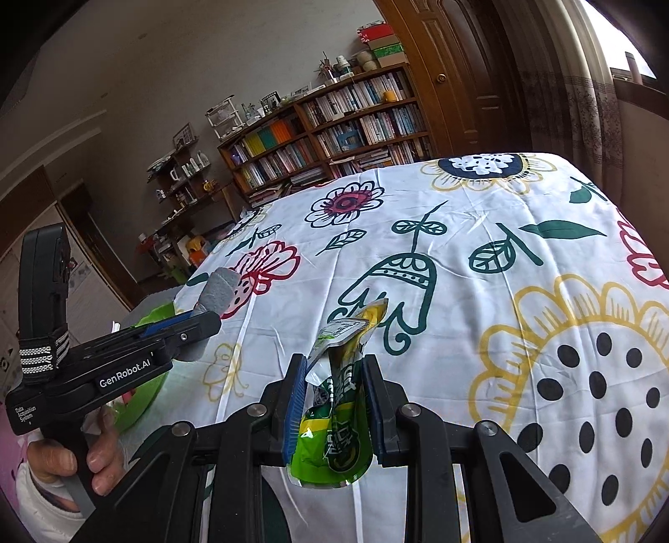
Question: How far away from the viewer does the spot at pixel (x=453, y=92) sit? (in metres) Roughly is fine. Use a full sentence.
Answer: The distance from the camera to the spot at pixel (x=453, y=92) comes out to 1.25m.

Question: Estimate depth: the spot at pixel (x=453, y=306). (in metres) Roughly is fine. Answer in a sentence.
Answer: The camera sees the spot at pixel (x=453, y=306) at a depth of 0.20m.

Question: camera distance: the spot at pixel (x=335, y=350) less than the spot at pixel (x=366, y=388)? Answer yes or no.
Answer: No.

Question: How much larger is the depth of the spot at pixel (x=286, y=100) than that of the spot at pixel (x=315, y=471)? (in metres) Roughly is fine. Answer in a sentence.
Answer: In this image, the spot at pixel (x=286, y=100) is behind the spot at pixel (x=315, y=471) by roughly 1.33m.

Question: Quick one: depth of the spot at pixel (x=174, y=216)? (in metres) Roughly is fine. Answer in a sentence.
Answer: The distance between the lens and the spot at pixel (x=174, y=216) is 2.22m.

